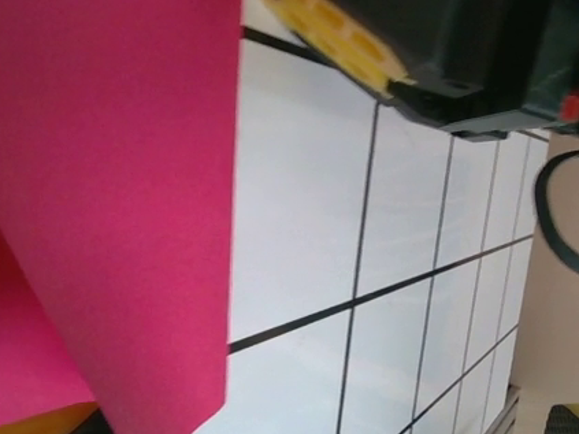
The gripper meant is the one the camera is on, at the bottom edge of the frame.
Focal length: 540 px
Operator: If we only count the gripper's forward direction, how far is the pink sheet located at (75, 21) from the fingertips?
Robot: 2.1 in.
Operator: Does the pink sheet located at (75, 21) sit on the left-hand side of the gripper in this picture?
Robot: Yes.
